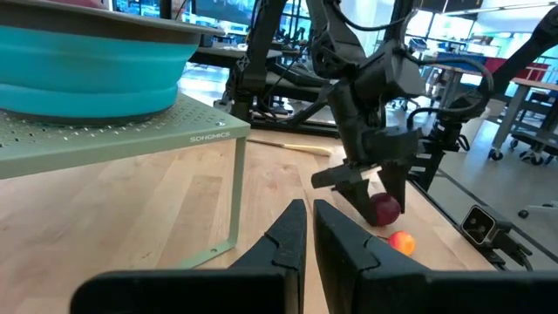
What distance is pixel 368,108 from the camera at in cm? Answer in a sentence. Answer: It's about 40.2cm away.
For pixel 527,160 and pixel 267,217, which is farther from the camera? Answer in a sentence. Answer: I'd go with pixel 527,160.
depth from camera for pixel 224,177
Use cm. Answer in a sentence. Answer: I'd say 48.7cm.
